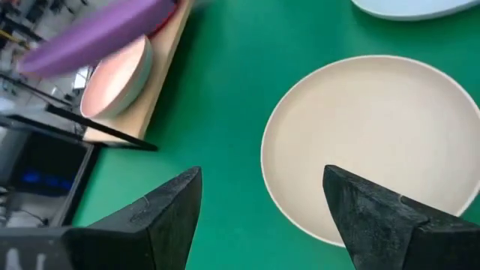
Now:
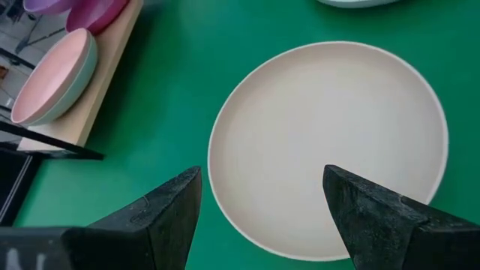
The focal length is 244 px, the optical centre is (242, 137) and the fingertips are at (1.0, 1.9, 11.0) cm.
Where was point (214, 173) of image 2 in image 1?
[267, 168]
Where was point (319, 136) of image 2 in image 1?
[364, 139]
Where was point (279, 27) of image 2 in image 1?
[322, 34]
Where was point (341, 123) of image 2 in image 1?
[385, 128]
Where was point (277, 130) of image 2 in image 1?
[322, 132]
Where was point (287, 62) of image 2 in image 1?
[334, 72]
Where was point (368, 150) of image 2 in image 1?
[411, 154]
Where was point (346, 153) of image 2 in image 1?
[390, 155]
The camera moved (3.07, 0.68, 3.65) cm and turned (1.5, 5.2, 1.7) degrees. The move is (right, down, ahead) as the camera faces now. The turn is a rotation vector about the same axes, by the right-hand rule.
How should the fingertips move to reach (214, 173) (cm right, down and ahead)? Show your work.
Match in image 1: (267, 168)
Lens distortion: small
Corrected for the turn = (267, 168) rotated by (-1.5, -5.2, -1.7) degrees = (246, 174)
Shift in x = 246 - 214 = 32 px
Pixels from centre = 246 - 242 = 4 px
Depth = (focal length × move right - pixels from centre × move ahead) / shift = (244 × 3.07 - 4 × 3.65) / 32 = (749.08 - 14.6) / 32 = 734.48 / 32 = 23.0 cm
Right of the camera = (x - centre x) × depth / focal length = (214 - 242) × 23.0 / 244 = -2.6 cm
Down from the camera = (y - centre y) × depth / focal length = (173 - 137) × 23.0 / 244 = 3.4 cm
From the fingertips = (right, down, depth) - fingertips = (-2.6, 3.4, 23.0) - (1.0, 1.9, 11.0) = (-3.6, 1.5, 12.0) cm
Between the fingers? no
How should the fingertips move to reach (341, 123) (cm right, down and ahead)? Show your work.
Match in image 1: (385, 128)
Lens distortion: small, but the shift is too small to rely on once the turn is undone
Depth ≈ 22.1 cm
Right of the camera = (x - centre x) × depth / focal length = (341 - 242) × 22.1 / 244 = 9.0 cm
Down from the camera = (y - centre y) × depth / focal length = (123 - 137) × 22.1 / 244 = -1.3 cm
From the fingertips = (right, down, depth) - fingertips = (9.0, -1.3, 22.1) - (1.0, 1.9, 11.0) = (8.0, -3.2, 11.1) cm
Between the fingers? no
